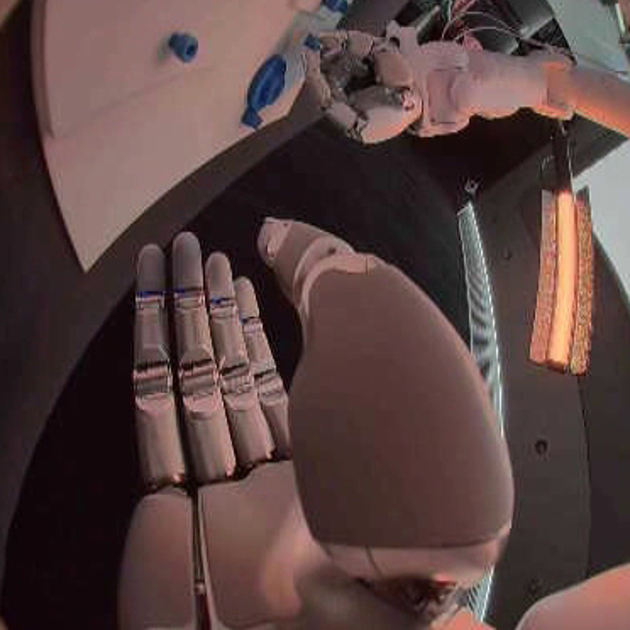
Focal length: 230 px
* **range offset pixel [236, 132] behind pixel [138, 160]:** 0.127 metres
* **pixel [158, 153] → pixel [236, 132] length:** 0.140 metres
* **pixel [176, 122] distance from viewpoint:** 0.153 metres
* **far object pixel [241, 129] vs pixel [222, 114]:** pixel [241, 129]
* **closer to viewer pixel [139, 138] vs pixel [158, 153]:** pixel [139, 138]
